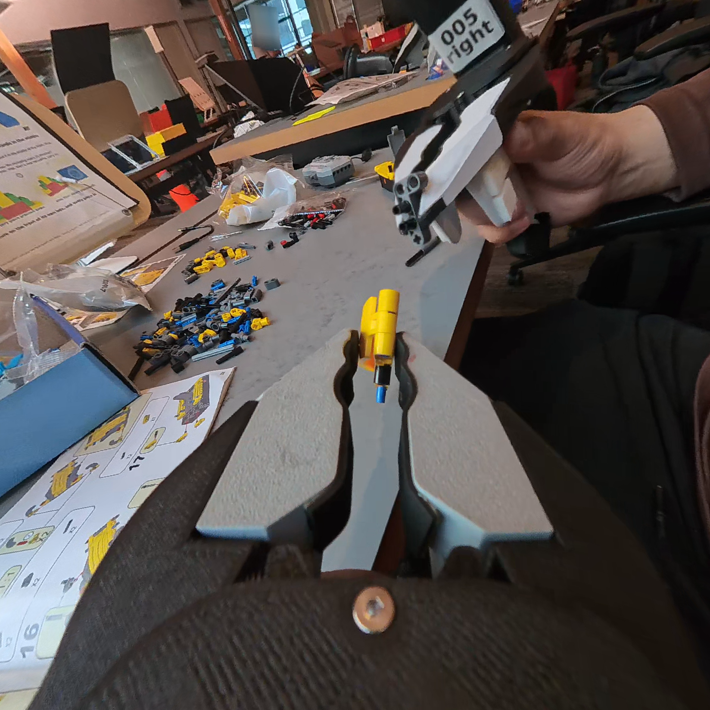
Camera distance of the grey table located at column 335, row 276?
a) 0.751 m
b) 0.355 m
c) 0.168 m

b)

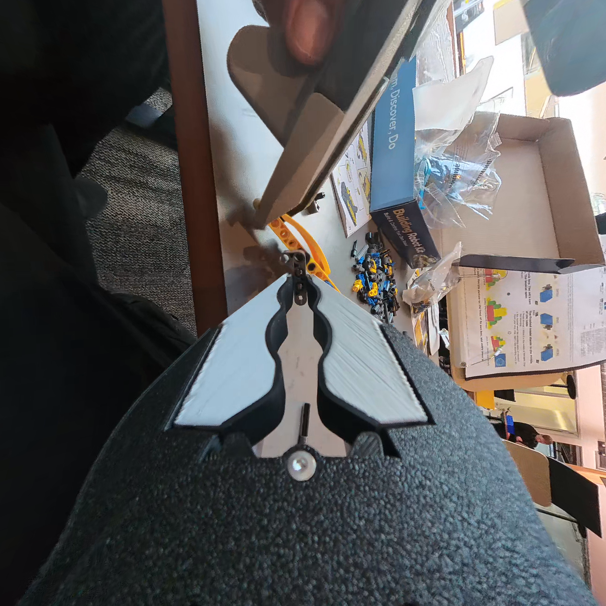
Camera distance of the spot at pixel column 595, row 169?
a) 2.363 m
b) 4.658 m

b)

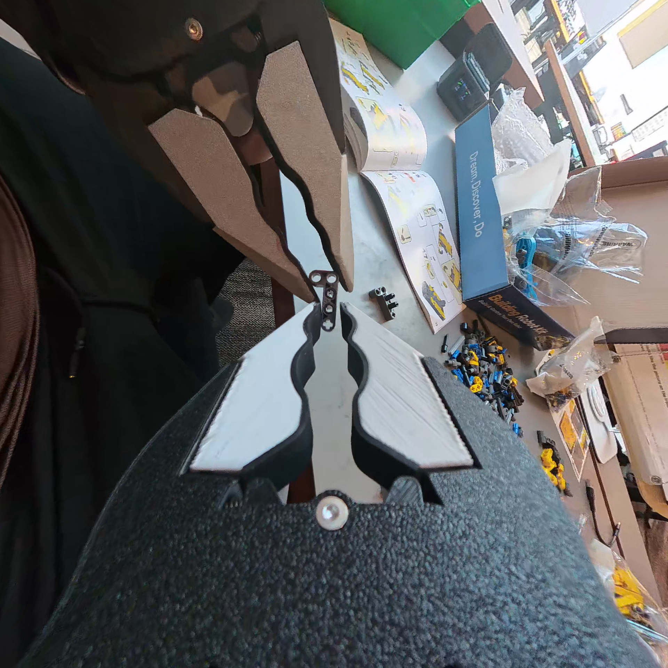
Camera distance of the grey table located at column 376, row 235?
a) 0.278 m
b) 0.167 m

a)

